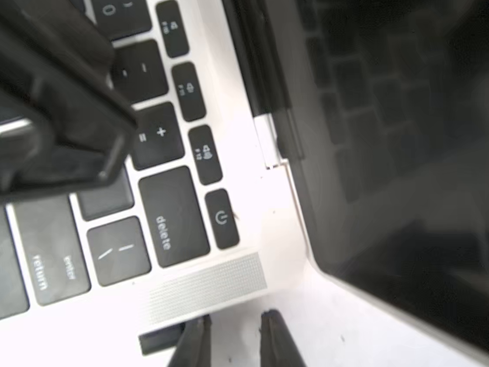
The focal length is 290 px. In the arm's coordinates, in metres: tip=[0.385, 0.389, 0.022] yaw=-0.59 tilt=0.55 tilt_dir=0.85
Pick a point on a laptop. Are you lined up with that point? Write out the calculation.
Laptop: pixel (282, 242)
Going straight down, the gripper lands at: (238, 322)
Gap right in the picture ≈ 0.013 m
Gap up in the picture ≈ 0.026 m
Picture right, in the arm's axes = (cos(yaw), sin(yaw)) = (cos(-0.59), sin(-0.59)) = (0.831, -0.556)
Picture up, in the arm's axes = (-sin(yaw), cos(yaw)) = (0.556, 0.831)
Move = gap right × picture right + gap up × picture up = 0.013 × (0.831, -0.556) + 0.026 × (0.556, 0.831) = (0.025, 0.014) m
New position = tip + move = (0.385, 0.389) + (0.025, 0.014) = (0.410, 0.403) m
Distance to move = √(0.025² + 0.014²) = 0.029 m
Lined up (within 0.02 m)? 0.029 ≥ 0.02, so no
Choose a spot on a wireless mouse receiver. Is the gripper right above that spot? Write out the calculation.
Wireless mouse receiver: pixel (160, 341)
Going straight down, the gripper lands at: (238, 322)
Gap right in the picture ≈ -0.026 m
Gap up in the picture ≈ -0.004 m
Picture right, in the arm's axes = (cos(yaw), sin(yaw)) = (cos(-0.59), sin(-0.59)) = (0.831, -0.556)
Picture up, in the arm's axes = (-sin(yaw), cos(yaw)) = (0.556, 0.831)
Move = gap right × picture right + gap up × picture up = -0.026 × (0.831, -0.556) + (-0.004) × (0.556, 0.831) = (-0.024, 0.011) m
New position = tip + move = (0.385, 0.389) + (-0.024, 0.011) = (0.361, 0.400) m
Distance to move = √((-0.024)² + 0.011²) = 0.026 m
Lined up (within 0.02 m)? 0.026 ≥ 0.02, so no
